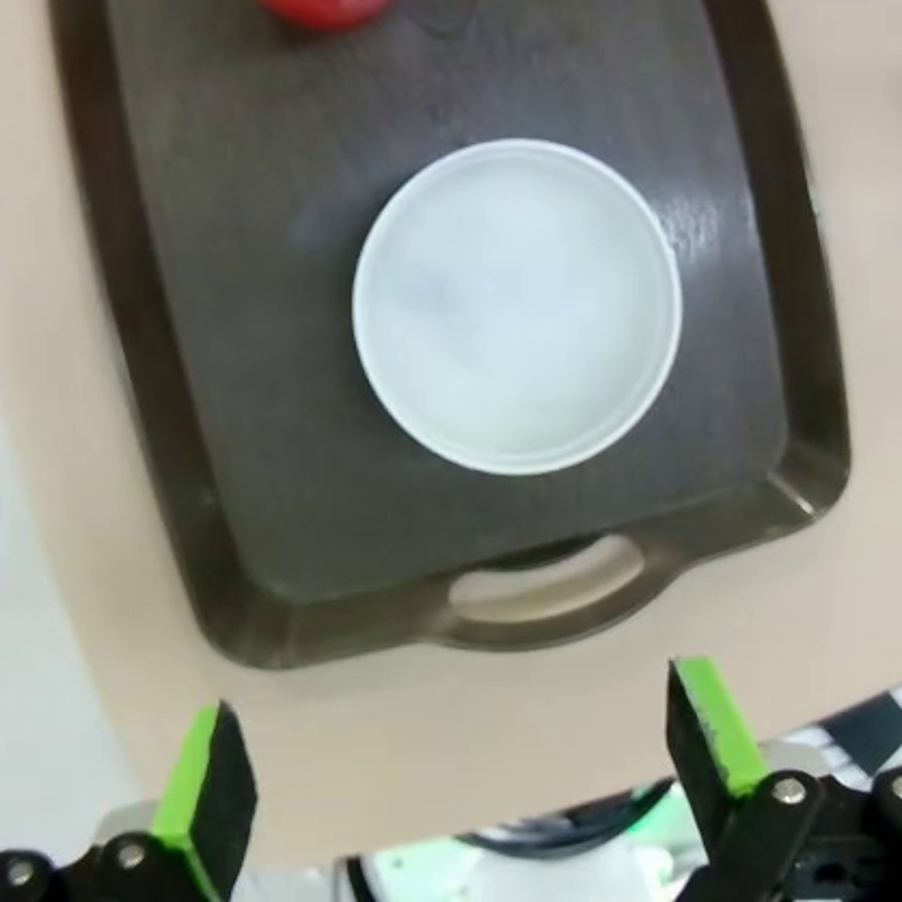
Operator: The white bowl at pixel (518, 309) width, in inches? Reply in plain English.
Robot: I'd say 4.7 inches.
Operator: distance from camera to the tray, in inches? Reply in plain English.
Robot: Looks like 12.1 inches.
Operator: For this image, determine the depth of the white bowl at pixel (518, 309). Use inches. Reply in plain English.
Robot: It's about 12.3 inches away.
